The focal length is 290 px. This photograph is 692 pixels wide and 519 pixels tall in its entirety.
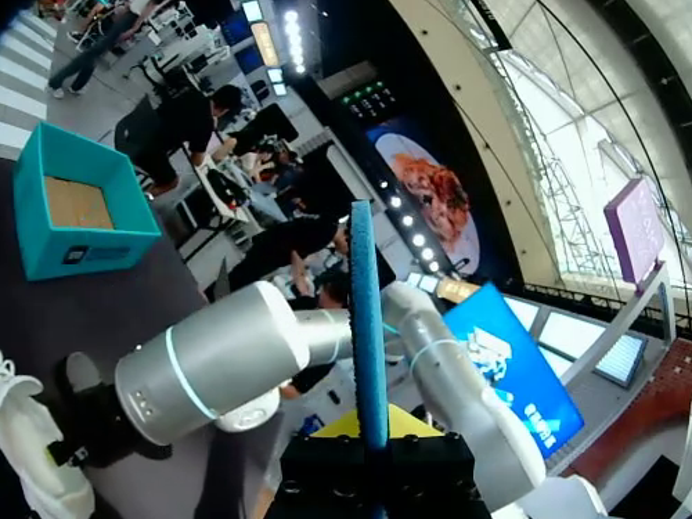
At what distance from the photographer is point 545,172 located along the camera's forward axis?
4281 mm

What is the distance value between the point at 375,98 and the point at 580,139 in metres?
4.049

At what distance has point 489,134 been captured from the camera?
4764 mm

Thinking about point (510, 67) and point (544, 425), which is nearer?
point (544, 425)

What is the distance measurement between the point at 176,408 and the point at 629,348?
3.122 m

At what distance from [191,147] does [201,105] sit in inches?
11.79

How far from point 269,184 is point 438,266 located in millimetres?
3809

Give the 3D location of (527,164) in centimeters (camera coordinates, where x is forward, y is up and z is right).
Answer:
(476.1, 200.9, 348.8)

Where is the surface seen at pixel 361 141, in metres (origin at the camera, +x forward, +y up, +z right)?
(5.673, 2.420, 0.271)

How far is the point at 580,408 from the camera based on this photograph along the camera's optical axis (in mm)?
1633

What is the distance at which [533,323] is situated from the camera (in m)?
3.282

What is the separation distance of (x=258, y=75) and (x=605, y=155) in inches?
268.89

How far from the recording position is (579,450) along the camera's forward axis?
1.326 metres

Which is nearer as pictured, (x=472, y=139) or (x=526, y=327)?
(x=526, y=327)

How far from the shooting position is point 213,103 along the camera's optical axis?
1.648m

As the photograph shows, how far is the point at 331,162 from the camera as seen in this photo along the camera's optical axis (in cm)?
566.7

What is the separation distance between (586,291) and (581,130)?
9.000ft

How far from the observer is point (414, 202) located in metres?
5.831

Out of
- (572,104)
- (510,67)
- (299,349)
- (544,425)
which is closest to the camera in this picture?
(299,349)

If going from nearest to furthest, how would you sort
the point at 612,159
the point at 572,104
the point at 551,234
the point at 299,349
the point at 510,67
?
the point at 299,349
the point at 612,159
the point at 572,104
the point at 510,67
the point at 551,234

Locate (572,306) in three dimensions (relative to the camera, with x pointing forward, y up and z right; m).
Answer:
(3.446, -0.630, 3.424)

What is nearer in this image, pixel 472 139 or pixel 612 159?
pixel 612 159

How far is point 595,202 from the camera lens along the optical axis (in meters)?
3.504
